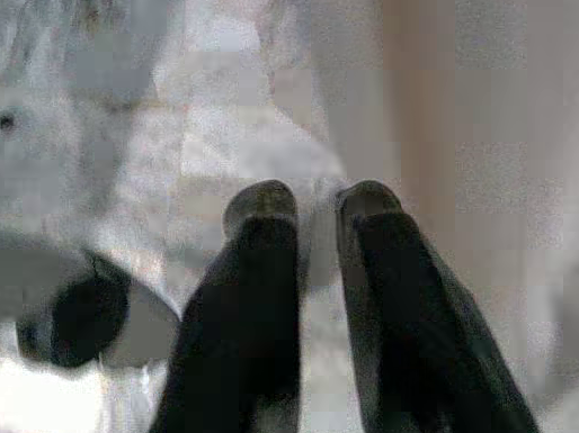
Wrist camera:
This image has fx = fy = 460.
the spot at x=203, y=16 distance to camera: 93.4 centimeters.
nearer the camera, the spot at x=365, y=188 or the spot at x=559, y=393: The spot at x=365, y=188.
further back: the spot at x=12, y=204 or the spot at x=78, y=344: The spot at x=12, y=204.
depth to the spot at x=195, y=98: 87.5 centimeters.
